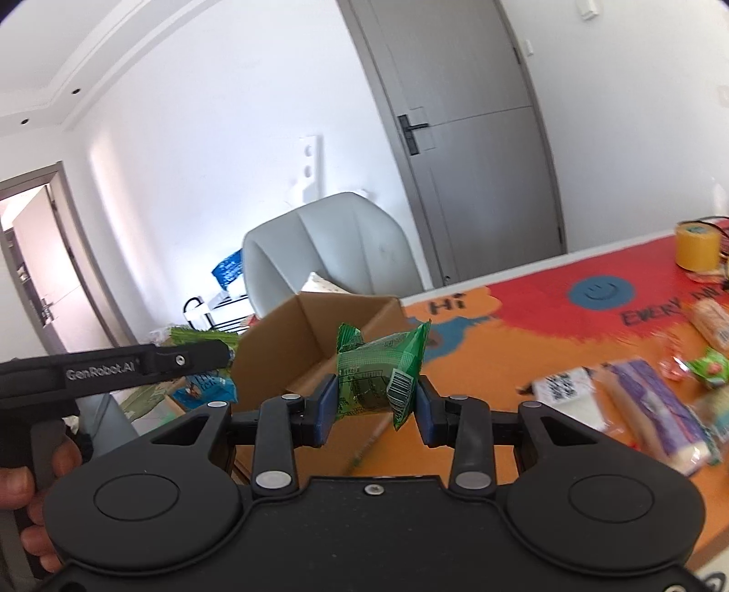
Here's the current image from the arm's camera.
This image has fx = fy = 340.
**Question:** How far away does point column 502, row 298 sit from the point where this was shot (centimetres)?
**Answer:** 45 centimetres.

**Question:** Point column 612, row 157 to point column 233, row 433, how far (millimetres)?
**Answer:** 1460 millimetres.

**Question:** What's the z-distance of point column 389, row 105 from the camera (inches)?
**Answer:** 64 inches.

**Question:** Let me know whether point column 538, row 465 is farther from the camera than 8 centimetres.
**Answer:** No.

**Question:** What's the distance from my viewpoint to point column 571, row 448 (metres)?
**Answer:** 0.06 metres.

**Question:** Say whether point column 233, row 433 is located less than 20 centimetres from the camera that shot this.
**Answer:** Yes.

